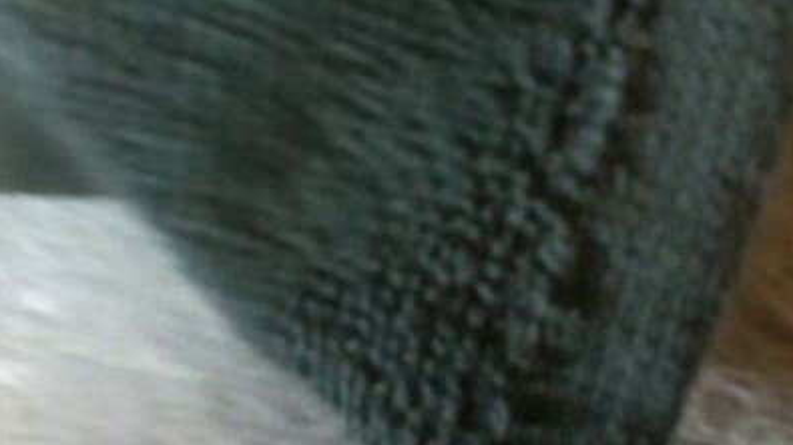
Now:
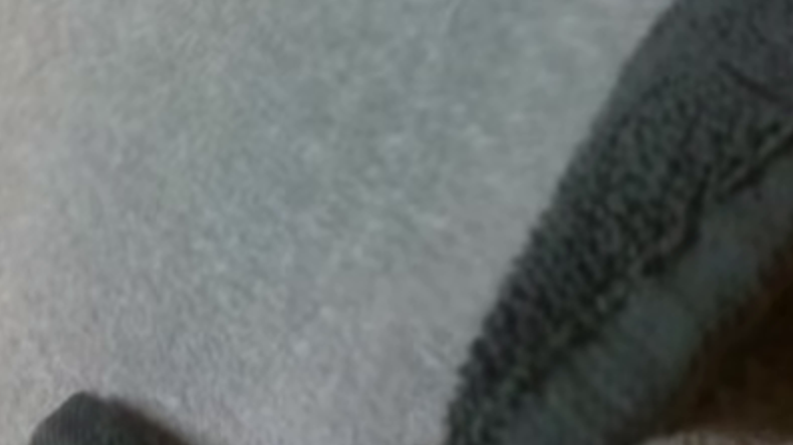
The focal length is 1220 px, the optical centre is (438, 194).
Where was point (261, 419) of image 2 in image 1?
out of view
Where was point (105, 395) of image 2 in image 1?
out of view
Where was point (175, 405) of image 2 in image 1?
out of view
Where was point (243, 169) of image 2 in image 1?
out of view
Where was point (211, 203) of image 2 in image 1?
out of view
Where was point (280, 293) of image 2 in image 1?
out of view
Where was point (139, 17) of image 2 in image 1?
out of view
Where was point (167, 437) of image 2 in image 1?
out of view
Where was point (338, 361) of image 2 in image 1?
out of view
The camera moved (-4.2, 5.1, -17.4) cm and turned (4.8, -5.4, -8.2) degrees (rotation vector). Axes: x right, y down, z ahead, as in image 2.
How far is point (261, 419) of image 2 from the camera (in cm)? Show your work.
In image 1: out of view, so can't triangulate
Depth ~ 36.5 cm
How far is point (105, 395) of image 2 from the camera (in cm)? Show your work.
In image 1: out of view, so can't triangulate
Depth ~ 39.1 cm
